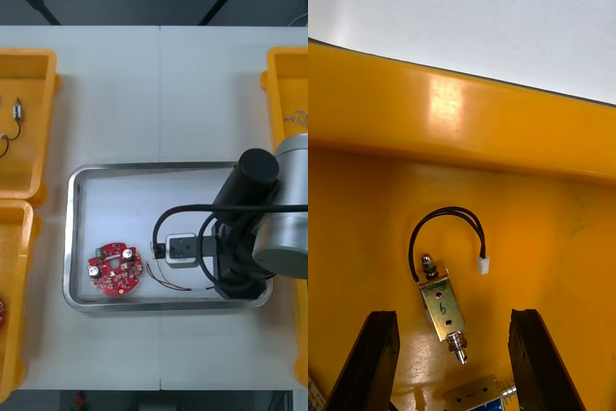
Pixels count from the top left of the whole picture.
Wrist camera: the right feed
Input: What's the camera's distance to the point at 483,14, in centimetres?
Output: 10.8
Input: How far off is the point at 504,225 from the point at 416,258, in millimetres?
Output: 47
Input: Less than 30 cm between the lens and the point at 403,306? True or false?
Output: true
